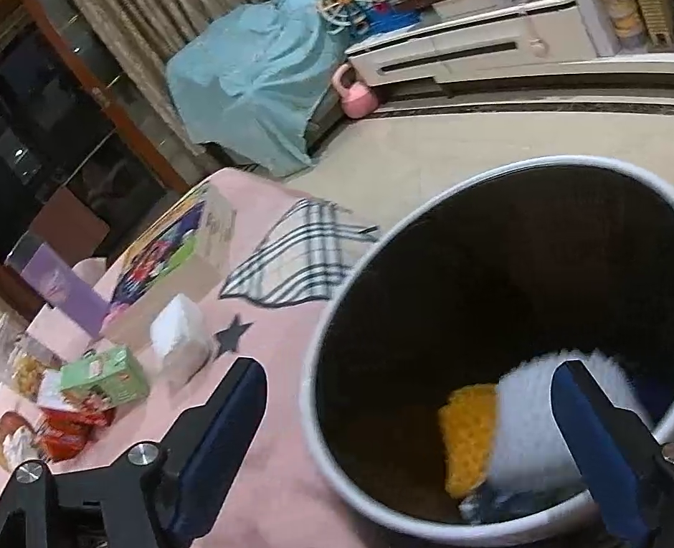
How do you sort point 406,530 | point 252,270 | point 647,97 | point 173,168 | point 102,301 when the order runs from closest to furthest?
1. point 406,530
2. point 252,270
3. point 102,301
4. point 647,97
5. point 173,168

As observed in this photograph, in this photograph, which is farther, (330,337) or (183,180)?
(183,180)

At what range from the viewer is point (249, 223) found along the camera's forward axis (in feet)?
1.73

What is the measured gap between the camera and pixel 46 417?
0.40m

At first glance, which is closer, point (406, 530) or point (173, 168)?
point (406, 530)

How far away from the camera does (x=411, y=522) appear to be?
13.3cm

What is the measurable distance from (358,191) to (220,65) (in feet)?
3.63

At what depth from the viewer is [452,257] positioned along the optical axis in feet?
0.89

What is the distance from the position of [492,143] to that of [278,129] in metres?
1.00

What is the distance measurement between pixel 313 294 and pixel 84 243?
395.7 cm

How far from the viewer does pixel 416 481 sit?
8.76 inches

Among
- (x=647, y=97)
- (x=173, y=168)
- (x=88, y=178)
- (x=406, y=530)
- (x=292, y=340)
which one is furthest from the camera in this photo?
(x=88, y=178)

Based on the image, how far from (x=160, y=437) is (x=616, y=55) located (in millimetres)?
1270

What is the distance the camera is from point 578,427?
8.9 cm

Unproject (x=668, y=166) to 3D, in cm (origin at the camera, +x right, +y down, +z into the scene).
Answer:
(70.8, -22.8, 73.4)

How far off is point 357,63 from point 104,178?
8.992ft

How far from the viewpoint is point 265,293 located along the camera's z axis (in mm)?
368

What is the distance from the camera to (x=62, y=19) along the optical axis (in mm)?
2072

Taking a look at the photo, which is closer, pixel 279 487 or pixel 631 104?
pixel 279 487

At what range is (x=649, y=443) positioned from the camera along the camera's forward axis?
6.8 cm

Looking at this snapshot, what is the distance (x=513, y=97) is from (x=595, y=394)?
4.701ft

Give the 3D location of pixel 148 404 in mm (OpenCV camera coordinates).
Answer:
(-183, 124, 383)

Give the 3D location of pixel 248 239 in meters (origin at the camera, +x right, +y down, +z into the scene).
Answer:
(-0.100, -0.038, 0.490)
